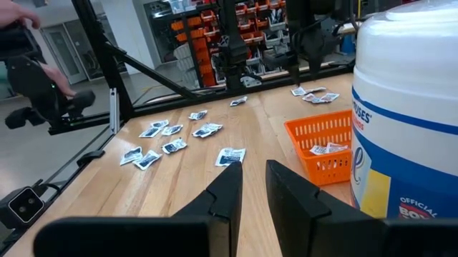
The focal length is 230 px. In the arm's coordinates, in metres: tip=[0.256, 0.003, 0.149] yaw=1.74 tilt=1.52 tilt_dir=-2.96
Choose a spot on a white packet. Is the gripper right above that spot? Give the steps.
White packet: at (231, 154)
Where the gripper would land: below the picture
Offset right in the picture ~ -0.040 m
Offset up in the picture ~ 0.279 m
Picture right, in the arm's axes = (cos(yaw), sin(yaw)) = (cos(1.74), sin(1.74)) = (-0.168, 0.986)
Picture up, in the arm's axes = (-sin(yaw), cos(yaw)) = (-0.986, -0.168)
Move = offset right * picture right + offset up * picture up = -0.040 * (-0.168, 0.986) + 0.279 * (-0.986, -0.168) = (-0.268, -0.086) m
Target = tip + move = (0.256, 0.003) + (-0.268, -0.086) = (-0.012, -0.083) m
Length of the move = sqrt((-0.268)**2 + (-0.086)**2) = 0.281 m
Lined up (within 0.02 m)? 0.281 >= 0.02, so no
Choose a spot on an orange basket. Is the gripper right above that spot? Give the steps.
Orange basket: at (318, 129)
Where the gripper would land: below the picture
Offset right in the picture ~ 0.111 m
Offset up in the picture ~ 0.252 m
Picture right, in the arm's axes = (cos(yaw), sin(yaw)) = (cos(1.74), sin(1.74)) = (-0.168, 0.986)
Picture up, in the arm's axes = (-sin(yaw), cos(yaw)) = (-0.986, -0.168)
Move = offset right * picture right + offset up * picture up = 0.111 * (-0.168, 0.986) + 0.252 * (-0.986, -0.168) = (-0.267, 0.067) m
Target = tip + move = (0.256, 0.003) + (-0.267, 0.067) = (-0.011, 0.070) m
Length of the move = sqrt((-0.267)**2 + 0.067**2) = 0.275 m
Lined up (within 0.02 m)? 0.275 >= 0.02, so no
